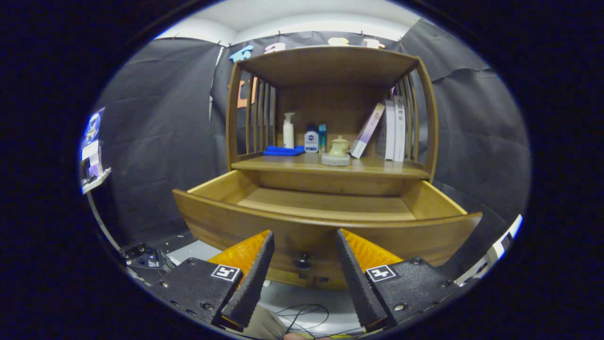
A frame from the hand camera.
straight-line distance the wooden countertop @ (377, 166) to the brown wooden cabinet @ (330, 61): 40.2 centimetres
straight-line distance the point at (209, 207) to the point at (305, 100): 64.5 centimetres
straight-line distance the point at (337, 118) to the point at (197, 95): 110.3 centimetres
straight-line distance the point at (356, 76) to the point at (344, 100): 15.9 centimetres
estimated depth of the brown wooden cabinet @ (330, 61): 34.7 centimetres
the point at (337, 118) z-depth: 62.9 centimetres
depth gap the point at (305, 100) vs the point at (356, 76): 18.6 centimetres
